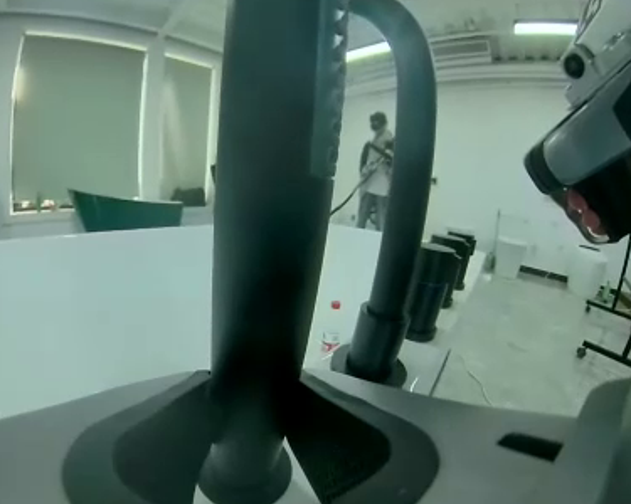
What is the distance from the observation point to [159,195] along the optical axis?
293.5cm

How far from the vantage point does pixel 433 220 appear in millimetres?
4072

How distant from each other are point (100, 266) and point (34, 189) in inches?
115.10

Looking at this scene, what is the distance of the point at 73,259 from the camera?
44.3 cm

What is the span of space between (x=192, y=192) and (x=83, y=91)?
6.670ft

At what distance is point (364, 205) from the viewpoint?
2.92m

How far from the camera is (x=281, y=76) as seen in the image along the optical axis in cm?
11.9

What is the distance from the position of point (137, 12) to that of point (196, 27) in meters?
0.82

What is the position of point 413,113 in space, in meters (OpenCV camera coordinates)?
(0.064, -0.084, 0.149)

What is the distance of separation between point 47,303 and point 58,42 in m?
3.61

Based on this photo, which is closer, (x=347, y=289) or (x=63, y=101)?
(x=347, y=289)

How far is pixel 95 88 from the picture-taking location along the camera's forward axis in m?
1.96

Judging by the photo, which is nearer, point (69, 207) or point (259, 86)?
point (259, 86)

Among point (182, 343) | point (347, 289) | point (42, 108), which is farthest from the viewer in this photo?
point (42, 108)

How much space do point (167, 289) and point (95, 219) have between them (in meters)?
2.14

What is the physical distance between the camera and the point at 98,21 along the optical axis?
64.37 inches

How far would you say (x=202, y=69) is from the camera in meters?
3.00

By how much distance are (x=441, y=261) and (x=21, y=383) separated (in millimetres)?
828

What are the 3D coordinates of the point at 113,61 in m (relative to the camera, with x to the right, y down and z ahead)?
(-2.377, -2.477, 2.029)

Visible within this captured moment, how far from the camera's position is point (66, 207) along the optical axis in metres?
2.05

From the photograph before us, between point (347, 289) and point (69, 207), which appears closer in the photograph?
point (347, 289)

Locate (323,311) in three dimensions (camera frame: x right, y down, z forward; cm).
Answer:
(3.4, 21.4, 92.6)

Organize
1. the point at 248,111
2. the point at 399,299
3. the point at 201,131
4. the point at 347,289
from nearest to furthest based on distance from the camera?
the point at 248,111 → the point at 399,299 → the point at 347,289 → the point at 201,131
